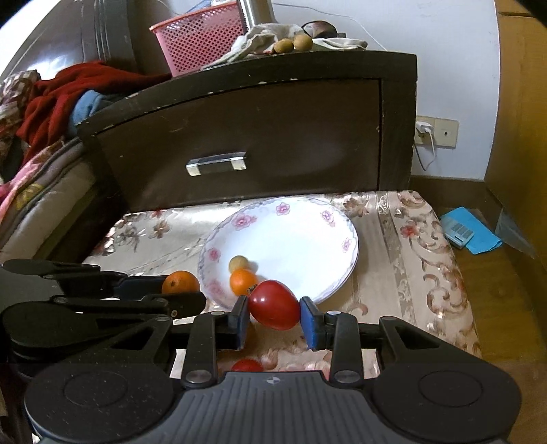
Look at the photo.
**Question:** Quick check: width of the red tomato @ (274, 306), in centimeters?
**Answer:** 3.1 cm

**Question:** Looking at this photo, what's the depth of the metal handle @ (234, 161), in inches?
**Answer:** Close to 13.0 in.

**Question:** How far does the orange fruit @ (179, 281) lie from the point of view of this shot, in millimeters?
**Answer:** Roughly 180 mm.

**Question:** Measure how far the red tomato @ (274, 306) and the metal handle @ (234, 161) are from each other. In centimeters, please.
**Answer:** Best guess: 24.7 cm.

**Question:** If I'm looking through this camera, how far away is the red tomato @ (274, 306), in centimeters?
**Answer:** I'd estimate 13.7 cm.

